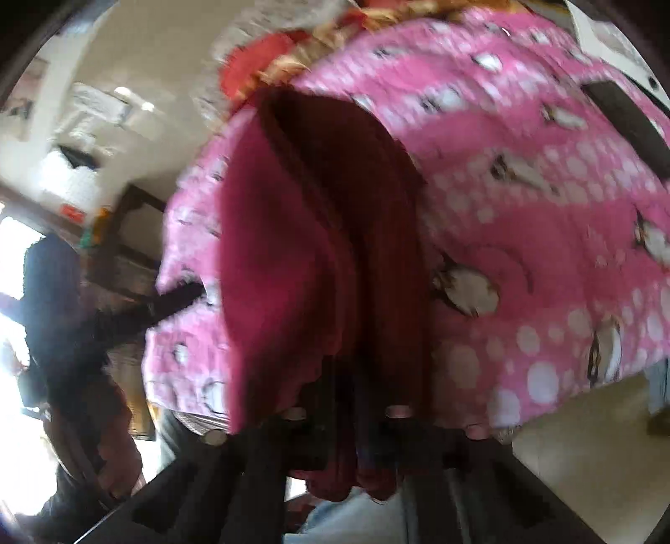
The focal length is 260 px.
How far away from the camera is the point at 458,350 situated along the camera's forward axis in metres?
0.126

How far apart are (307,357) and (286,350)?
0.040 ft

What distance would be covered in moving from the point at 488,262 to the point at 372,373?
102 mm

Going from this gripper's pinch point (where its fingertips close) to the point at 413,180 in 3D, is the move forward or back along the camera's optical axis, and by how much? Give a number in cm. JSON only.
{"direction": "forward", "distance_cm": 5.0}

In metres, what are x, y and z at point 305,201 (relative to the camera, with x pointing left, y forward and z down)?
(0.015, 0.115, -0.045)

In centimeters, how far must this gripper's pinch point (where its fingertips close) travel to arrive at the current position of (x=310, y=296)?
3.9

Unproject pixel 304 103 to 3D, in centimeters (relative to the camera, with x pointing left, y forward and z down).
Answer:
(1.7, 10.6, -10.0)

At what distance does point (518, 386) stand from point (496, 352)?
2.2cm

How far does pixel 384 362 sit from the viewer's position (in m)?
0.112

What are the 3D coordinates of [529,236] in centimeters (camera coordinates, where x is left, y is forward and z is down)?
(-11.7, 12.2, -3.6)

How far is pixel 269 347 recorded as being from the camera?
0.452 feet

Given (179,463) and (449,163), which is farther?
(449,163)

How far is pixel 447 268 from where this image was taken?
156 millimetres

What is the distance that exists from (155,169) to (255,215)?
188.8 centimetres

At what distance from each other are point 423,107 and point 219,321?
0.357 m

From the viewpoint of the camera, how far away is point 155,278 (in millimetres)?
2156

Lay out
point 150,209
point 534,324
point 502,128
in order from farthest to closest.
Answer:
1. point 150,209
2. point 502,128
3. point 534,324

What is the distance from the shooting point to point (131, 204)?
4.288 ft

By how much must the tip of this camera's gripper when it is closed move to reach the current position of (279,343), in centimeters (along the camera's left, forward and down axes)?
(3.3, 0.7, -1.1)

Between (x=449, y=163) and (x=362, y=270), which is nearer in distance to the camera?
(x=362, y=270)

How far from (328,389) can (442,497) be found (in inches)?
2.22

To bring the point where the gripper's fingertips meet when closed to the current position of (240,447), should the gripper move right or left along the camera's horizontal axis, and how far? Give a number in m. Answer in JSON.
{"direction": "left", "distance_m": 0.031}

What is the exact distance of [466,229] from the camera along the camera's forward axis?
156 mm

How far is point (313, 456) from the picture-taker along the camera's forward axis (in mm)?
66

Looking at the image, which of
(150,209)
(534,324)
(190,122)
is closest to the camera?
(534,324)

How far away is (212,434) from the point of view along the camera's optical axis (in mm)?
64
